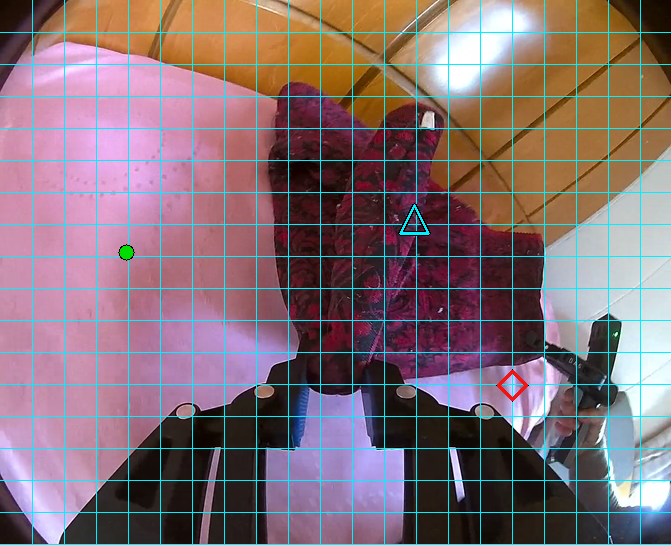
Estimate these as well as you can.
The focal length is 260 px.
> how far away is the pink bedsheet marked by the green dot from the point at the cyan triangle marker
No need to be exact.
162 mm
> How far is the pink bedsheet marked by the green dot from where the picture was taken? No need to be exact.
114 mm
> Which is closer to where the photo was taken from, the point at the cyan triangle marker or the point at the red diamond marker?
The point at the cyan triangle marker
